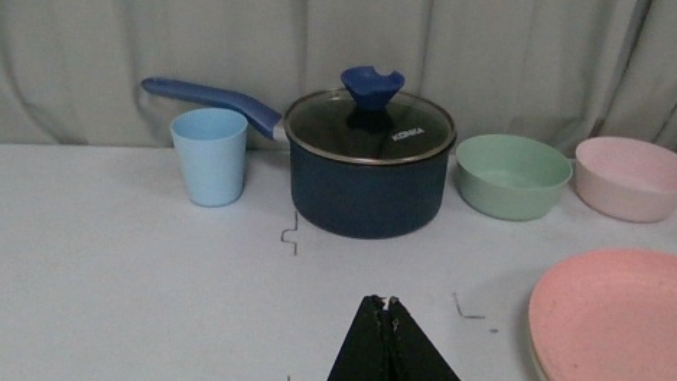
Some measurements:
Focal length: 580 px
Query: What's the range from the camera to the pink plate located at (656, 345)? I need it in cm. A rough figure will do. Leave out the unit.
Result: 43
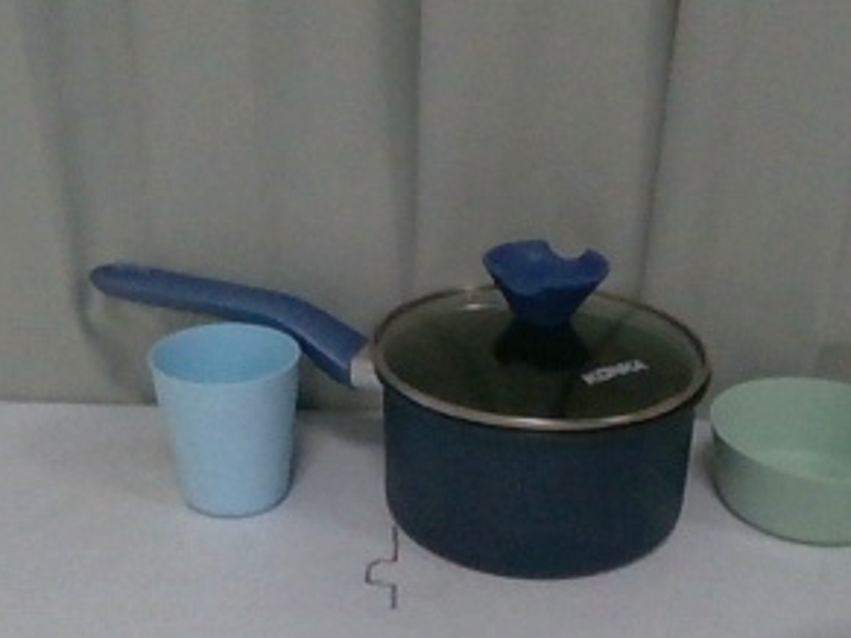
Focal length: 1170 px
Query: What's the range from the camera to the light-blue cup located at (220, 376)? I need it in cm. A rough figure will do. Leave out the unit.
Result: 63
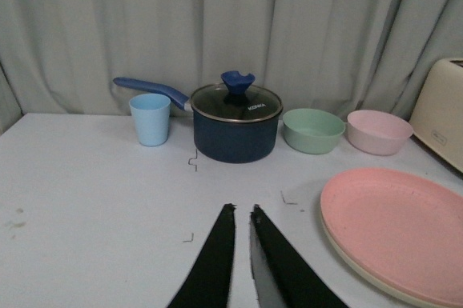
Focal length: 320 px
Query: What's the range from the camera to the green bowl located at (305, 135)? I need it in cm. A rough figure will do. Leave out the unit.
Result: 58
